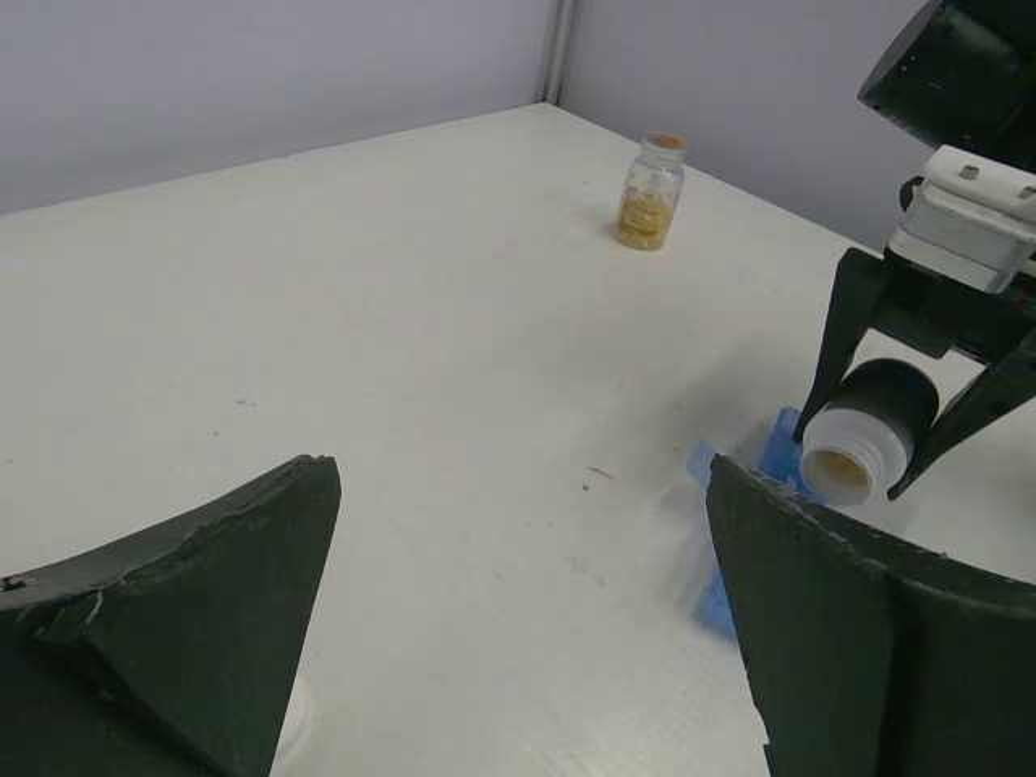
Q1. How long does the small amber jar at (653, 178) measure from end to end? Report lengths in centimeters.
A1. approx. 10.0 centimeters

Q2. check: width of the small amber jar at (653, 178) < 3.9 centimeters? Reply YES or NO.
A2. NO

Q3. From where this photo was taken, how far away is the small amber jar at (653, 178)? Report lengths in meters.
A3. approx. 0.554 meters

